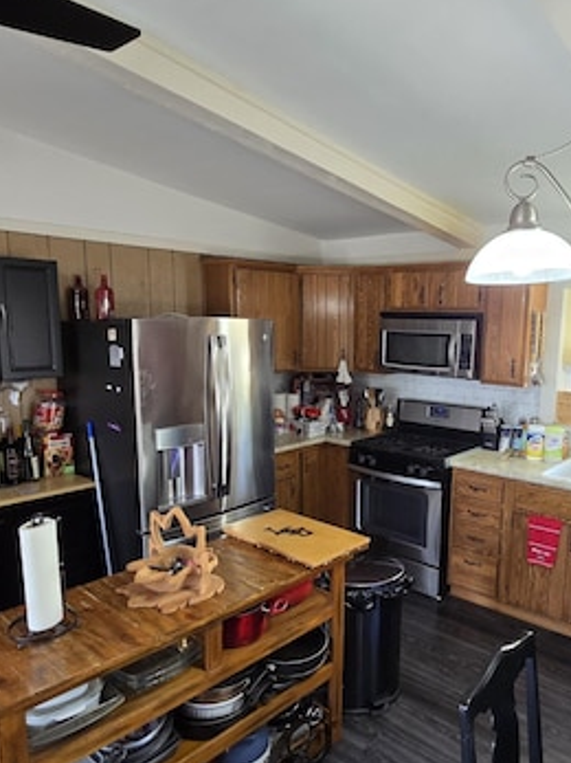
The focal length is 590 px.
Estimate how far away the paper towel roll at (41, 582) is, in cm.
162.0
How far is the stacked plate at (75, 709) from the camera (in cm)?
158.8
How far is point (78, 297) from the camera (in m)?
3.54
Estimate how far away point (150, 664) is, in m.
1.86
